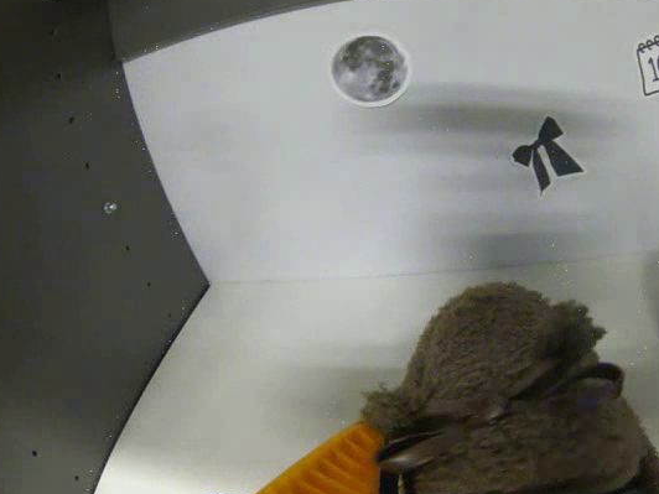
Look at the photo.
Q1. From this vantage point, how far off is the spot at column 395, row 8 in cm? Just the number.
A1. 17.0

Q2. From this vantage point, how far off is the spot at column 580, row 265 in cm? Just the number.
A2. 23.8

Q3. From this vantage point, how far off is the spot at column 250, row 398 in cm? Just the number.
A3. 21.6

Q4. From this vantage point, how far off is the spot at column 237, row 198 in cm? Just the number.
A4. 26.3

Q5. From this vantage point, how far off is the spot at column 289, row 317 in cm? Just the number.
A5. 27.2

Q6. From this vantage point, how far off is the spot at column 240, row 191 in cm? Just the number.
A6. 25.9

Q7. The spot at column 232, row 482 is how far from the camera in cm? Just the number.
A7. 16.6

